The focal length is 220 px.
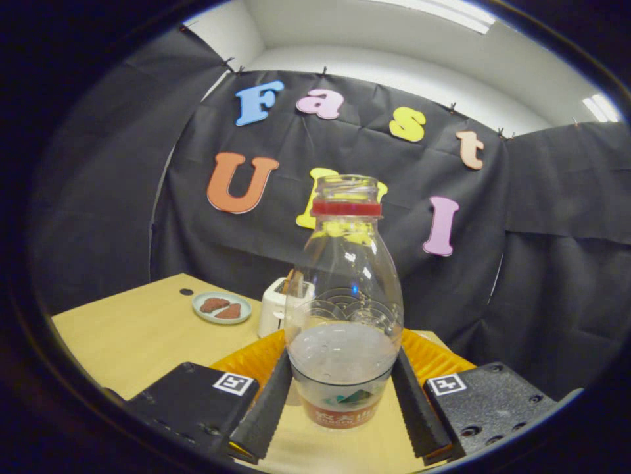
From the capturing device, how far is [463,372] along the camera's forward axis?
5.6cm

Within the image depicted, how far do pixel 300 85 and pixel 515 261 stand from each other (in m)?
1.564

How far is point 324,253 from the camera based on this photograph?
9.2 cm

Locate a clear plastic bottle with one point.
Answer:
(343, 309)

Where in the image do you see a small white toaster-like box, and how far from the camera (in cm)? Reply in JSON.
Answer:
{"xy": [273, 307], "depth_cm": 47.9}

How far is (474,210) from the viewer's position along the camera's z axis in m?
0.842

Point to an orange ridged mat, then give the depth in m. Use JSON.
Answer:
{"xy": [435, 359], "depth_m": 0.079}

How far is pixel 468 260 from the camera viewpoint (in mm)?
840

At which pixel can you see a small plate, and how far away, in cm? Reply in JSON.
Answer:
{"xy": [221, 307], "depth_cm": 61.7}

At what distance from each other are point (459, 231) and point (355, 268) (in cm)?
99.0

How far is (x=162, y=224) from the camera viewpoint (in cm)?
87.9

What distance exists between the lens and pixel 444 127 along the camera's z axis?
87.7 cm

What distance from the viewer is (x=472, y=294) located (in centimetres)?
82.3

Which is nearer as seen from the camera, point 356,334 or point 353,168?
point 356,334

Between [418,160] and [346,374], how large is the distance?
1.050m

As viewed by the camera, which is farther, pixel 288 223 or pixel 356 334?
pixel 288 223

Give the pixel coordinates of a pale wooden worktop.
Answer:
(133,336)

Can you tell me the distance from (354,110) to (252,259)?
0.942m

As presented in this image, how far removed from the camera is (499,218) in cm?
82.3

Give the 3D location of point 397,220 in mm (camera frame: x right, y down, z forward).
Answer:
(344, -84, 857)

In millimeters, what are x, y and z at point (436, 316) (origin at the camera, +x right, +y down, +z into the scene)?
(563, 430, 835)

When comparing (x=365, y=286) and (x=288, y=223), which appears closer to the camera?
(x=365, y=286)
